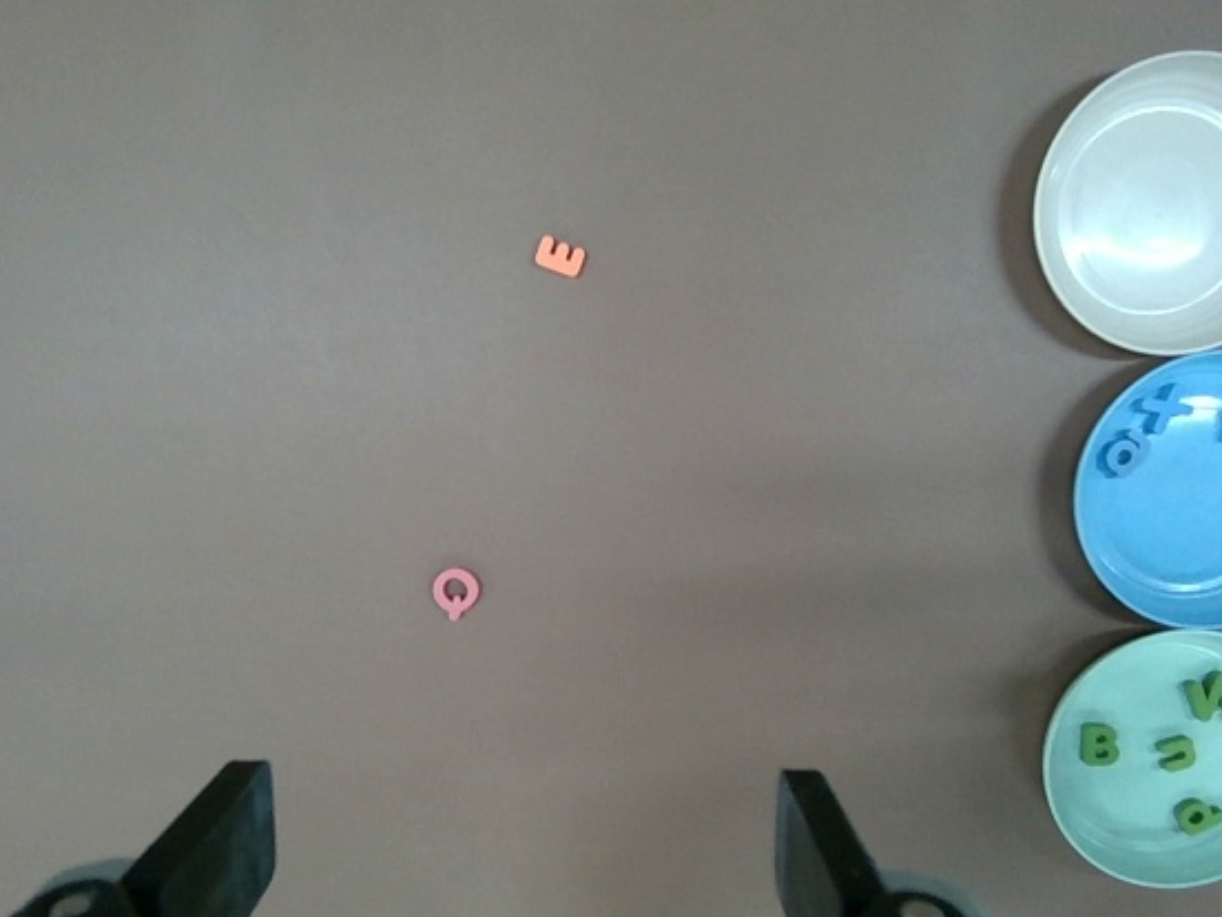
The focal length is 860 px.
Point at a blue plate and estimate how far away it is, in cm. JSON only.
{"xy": [1181, 464], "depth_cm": 61.4}
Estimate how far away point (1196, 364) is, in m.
0.592
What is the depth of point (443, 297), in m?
0.608
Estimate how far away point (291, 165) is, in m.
0.596
